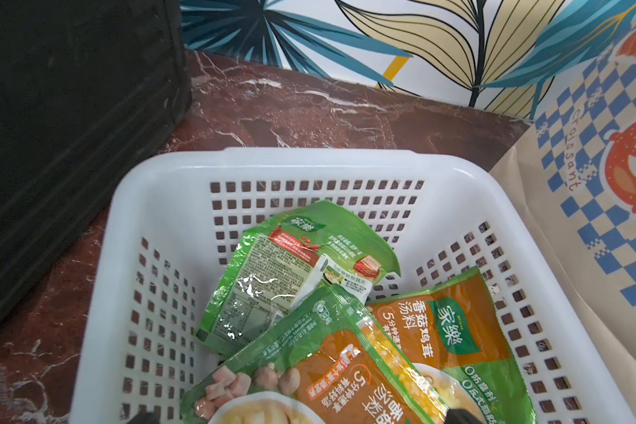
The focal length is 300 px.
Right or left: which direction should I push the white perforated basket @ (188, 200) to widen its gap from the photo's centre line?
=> left
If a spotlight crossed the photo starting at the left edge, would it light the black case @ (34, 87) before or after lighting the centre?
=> before
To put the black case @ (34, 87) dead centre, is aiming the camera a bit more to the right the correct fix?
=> no
